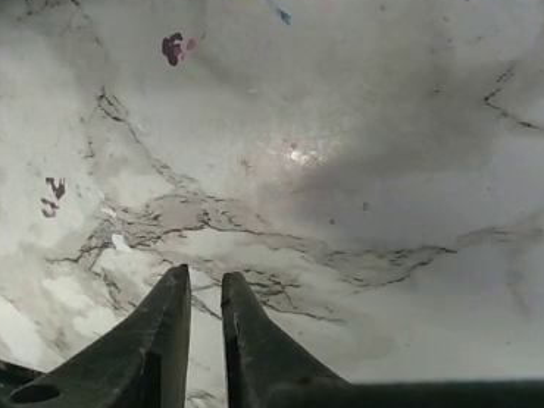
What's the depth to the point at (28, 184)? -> Its depth is about 8.7 inches.
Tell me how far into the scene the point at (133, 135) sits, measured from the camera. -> Approximately 7.4 inches.
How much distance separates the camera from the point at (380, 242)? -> I'd say 6.4 inches.
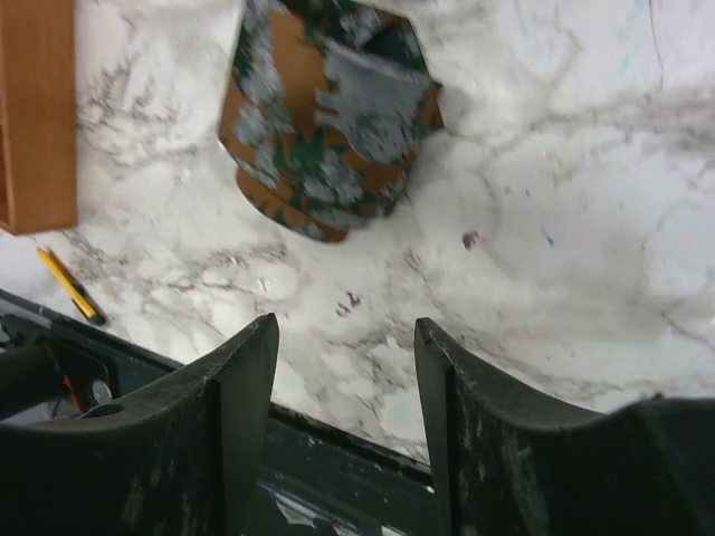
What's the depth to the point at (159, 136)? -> Its depth is about 12.2 inches.
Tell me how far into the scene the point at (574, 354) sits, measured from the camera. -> Approximately 8.1 inches.
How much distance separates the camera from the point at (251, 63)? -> I'd say 7.3 inches.
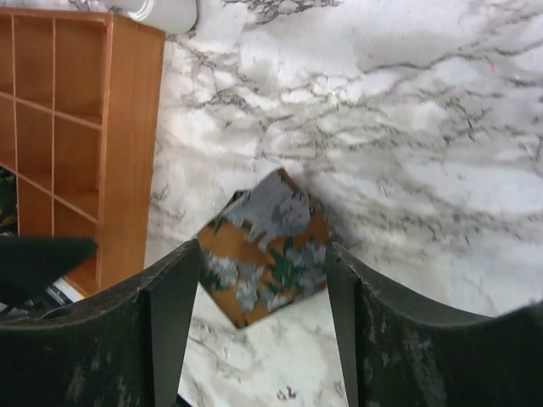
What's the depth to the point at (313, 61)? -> Its depth is about 8.5 inches.
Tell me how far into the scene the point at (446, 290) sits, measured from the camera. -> Approximately 7.6 inches.
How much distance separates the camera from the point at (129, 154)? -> I'd say 11.6 inches.
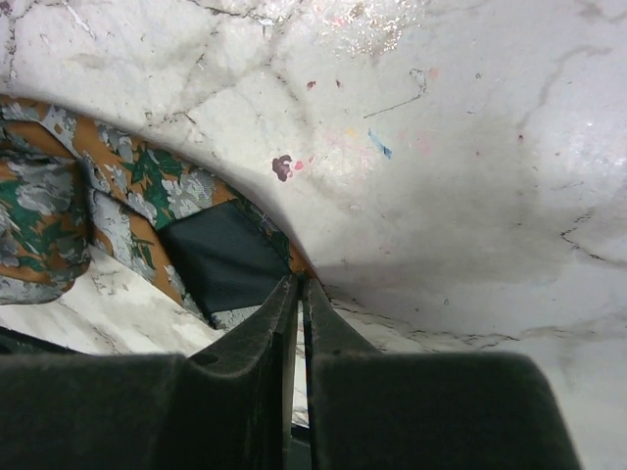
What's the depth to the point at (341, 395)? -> Its depth is about 1.4 inches.
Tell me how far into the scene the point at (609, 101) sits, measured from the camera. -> Approximately 3.5 inches.
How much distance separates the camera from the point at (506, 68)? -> I'd say 3.7 inches.
